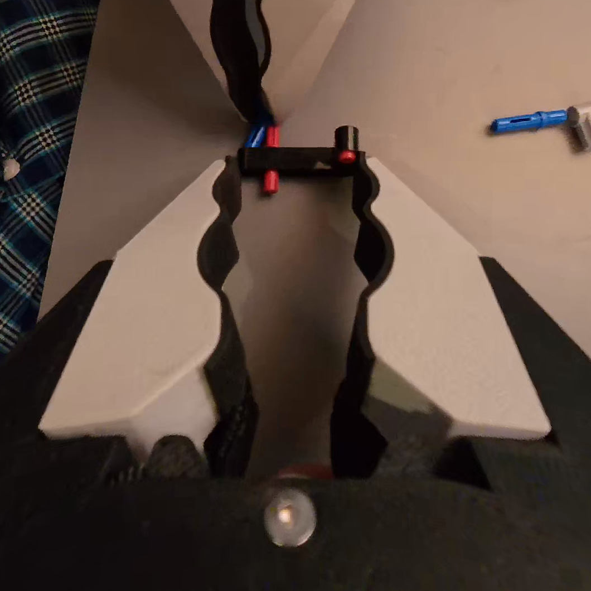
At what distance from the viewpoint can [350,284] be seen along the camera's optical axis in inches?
5.86

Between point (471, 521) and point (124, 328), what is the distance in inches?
2.24

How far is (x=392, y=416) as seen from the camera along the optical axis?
0.076 metres

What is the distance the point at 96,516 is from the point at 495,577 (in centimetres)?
4.2

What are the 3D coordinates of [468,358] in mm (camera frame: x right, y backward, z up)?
(28, -76, -9)

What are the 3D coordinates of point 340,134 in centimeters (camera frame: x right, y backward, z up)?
(1.4, -13.3, 5.1)

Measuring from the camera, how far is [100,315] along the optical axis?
0.081 meters

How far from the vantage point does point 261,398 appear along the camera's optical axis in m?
0.149

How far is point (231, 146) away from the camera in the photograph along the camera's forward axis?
0.151 meters

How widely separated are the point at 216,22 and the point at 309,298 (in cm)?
8.7

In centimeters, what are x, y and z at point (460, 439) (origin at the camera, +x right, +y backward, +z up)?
(2.3, -6.8, -1.9)

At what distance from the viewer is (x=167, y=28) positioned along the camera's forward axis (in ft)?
0.499

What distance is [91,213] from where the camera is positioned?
5.96 inches

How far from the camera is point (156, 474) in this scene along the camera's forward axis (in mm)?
64

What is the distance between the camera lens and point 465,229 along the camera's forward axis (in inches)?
5.84
